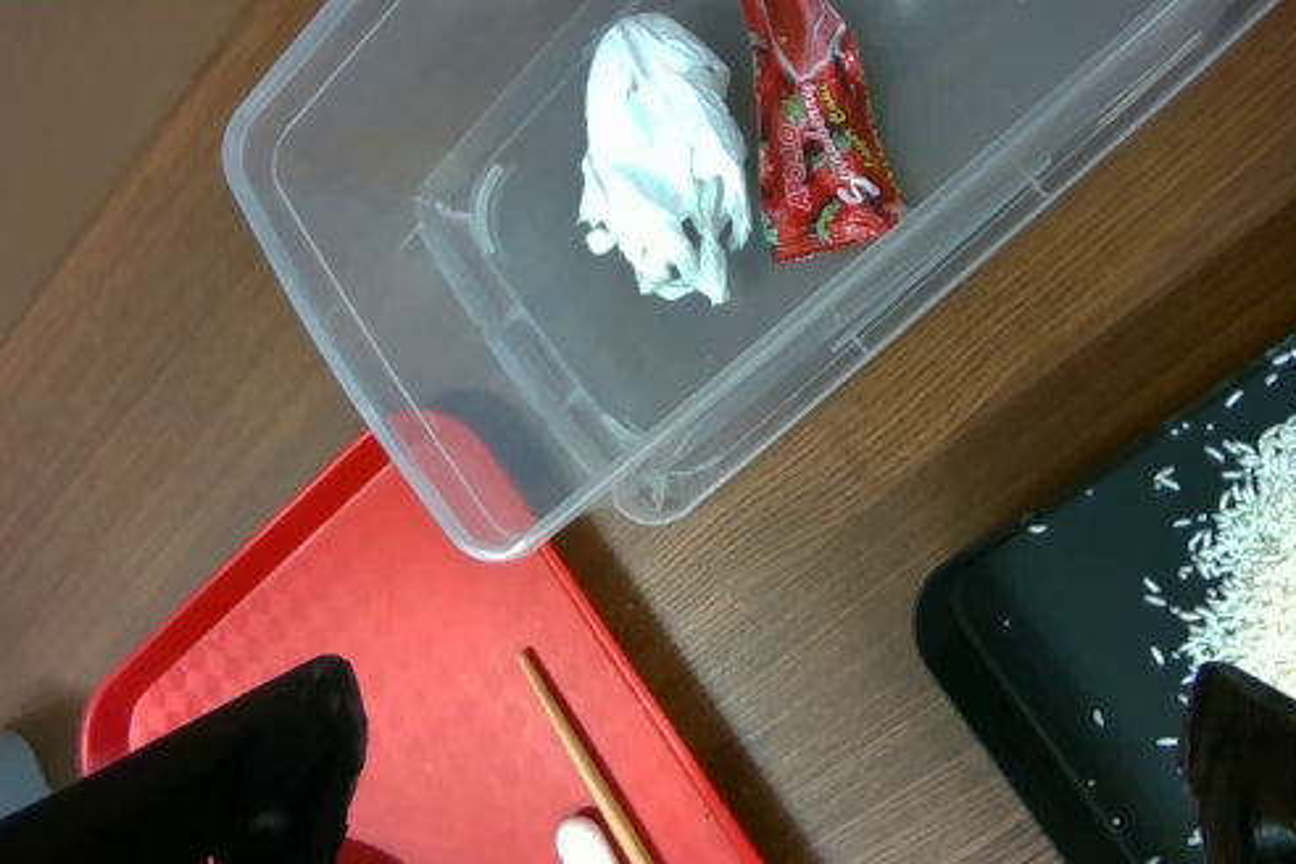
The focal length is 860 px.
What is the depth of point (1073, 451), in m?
0.30
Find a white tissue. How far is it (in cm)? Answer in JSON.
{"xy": [665, 143], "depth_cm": 31.6}
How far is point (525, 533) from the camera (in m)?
0.26
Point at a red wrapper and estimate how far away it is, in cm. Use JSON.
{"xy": [836, 204], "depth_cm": 30.1}
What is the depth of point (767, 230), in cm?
31.3
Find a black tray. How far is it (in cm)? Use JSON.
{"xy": [1039, 628], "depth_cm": 30.6}
